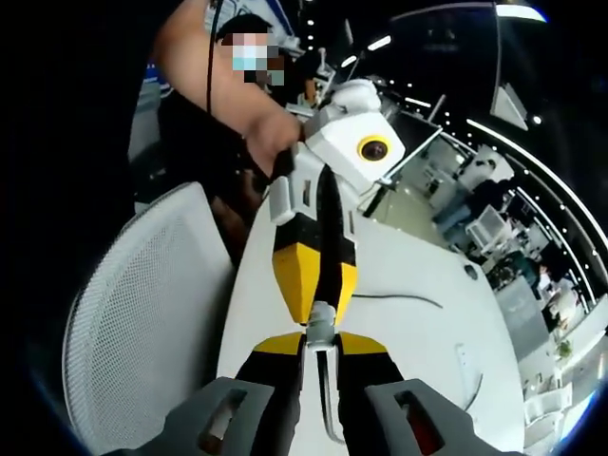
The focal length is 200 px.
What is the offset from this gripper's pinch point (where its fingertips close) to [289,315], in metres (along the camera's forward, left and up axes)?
(0.199, 0.045, -0.077)

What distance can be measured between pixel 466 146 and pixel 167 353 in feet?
18.073

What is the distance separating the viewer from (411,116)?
56.7 centimetres

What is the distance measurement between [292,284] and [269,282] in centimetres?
25.9

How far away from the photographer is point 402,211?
2882 millimetres

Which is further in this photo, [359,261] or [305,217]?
[359,261]

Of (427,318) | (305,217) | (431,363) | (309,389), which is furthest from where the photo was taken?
(427,318)

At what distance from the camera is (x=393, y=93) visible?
3303mm

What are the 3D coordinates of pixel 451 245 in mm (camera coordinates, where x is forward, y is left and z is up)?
(2606, -2163, -163)

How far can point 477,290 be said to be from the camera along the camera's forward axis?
670 mm

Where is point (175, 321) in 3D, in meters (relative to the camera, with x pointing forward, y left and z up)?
(0.213, 0.193, -0.121)

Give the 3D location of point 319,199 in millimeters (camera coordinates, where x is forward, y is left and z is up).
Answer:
(146, -5, 26)

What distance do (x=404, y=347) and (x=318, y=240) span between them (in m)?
0.379

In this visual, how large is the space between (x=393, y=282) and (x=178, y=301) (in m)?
0.480

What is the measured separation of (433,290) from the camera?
53.4 centimetres

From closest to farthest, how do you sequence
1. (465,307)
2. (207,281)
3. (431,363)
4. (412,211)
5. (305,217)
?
1. (305,217)
2. (207,281)
3. (431,363)
4. (465,307)
5. (412,211)

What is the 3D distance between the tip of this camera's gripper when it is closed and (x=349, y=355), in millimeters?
49

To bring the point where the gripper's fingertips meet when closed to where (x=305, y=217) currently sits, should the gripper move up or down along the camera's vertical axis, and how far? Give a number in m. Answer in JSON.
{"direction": "up", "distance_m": 0.073}

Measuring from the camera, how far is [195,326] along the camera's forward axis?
0.244m

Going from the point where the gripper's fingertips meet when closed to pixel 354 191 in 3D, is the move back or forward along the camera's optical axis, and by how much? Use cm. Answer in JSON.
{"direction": "forward", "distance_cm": 4.8}

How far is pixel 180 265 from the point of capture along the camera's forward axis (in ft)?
0.788

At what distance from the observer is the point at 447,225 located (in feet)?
9.140

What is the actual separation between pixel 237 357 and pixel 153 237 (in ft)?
0.660

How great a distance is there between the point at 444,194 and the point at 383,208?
1.726 meters

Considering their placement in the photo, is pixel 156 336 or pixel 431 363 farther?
pixel 431 363

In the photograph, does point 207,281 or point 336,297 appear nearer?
point 336,297

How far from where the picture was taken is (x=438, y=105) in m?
0.466
